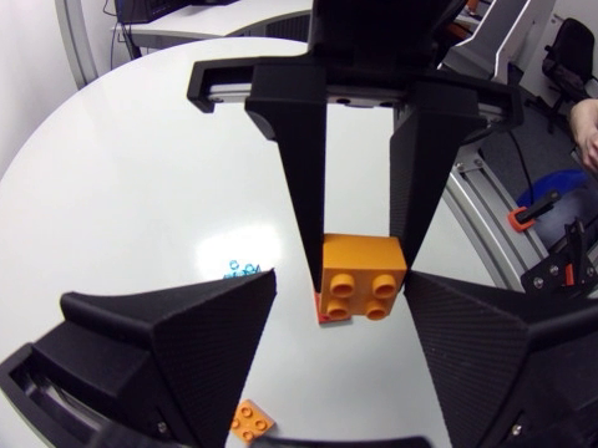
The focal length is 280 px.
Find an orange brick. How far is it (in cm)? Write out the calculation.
Position in the image: (364, 259)
Opposite edges: (322, 275), (402, 280)
Apparent span = √((402 − 322)² + (280 − 275)²) = 80 px
Actual span ≈ 3.0 cm
Depth = focal length × actual span ÷ apparent span = 280 × 3.0 ÷ 80 = 10.5 cm
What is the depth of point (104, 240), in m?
0.262
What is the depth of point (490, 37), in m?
0.242
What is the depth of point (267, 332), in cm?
24.0
